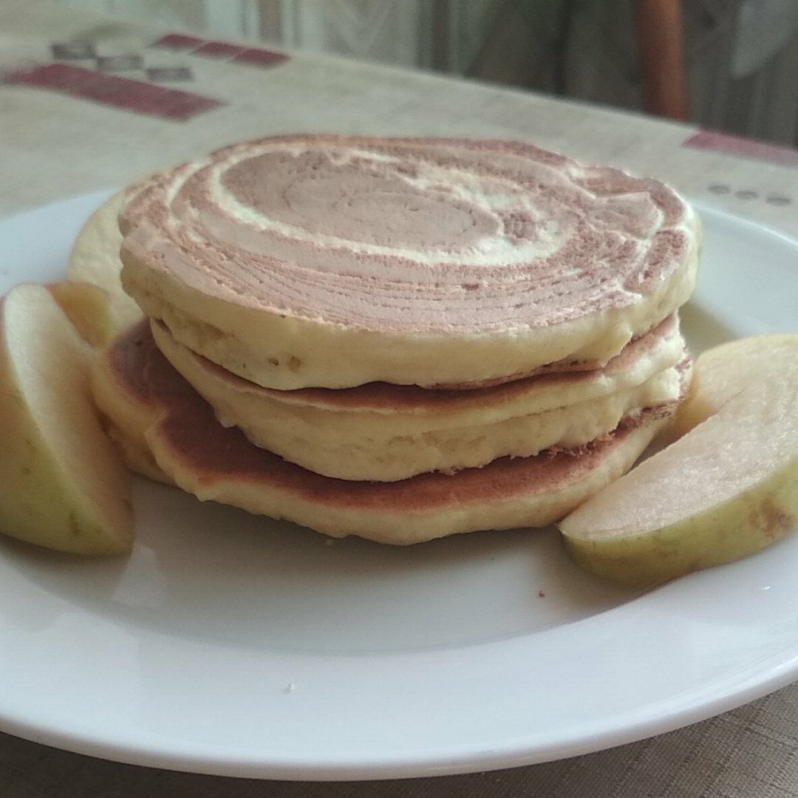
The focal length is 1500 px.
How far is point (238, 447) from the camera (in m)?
0.287
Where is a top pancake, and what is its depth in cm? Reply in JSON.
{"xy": [404, 258], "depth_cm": 28.9}
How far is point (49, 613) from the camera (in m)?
0.248
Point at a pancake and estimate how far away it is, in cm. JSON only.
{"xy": [345, 501], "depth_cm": 27.6}
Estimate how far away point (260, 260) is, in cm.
28.5
